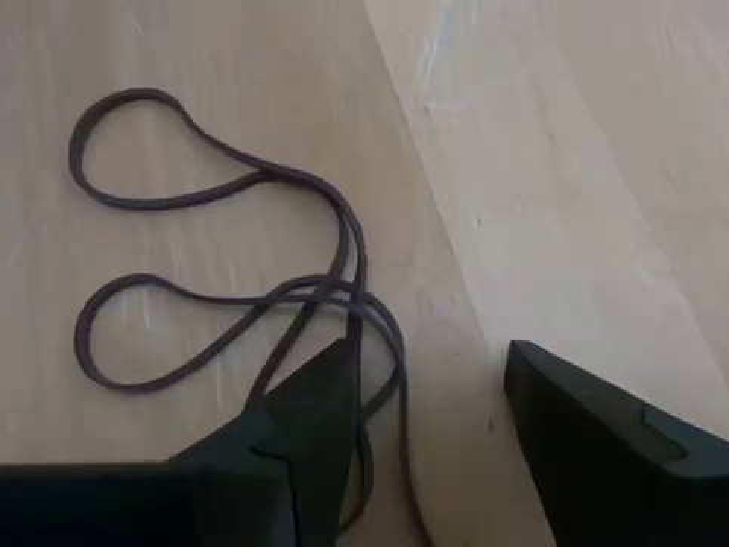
> i need the depth for the surface at (316, 125)
The surface at (316, 125) appears at a camera distance of 13.4 cm.
> What's the range from the camera to the surface at (401, 61)?
Measured from the camera, the surface at (401, 61) is 13.7 cm away.
> From this vantage point, how far off is the surface at (521, 167)?
As far as I can tell, the surface at (521, 167) is 12.3 cm from the camera.
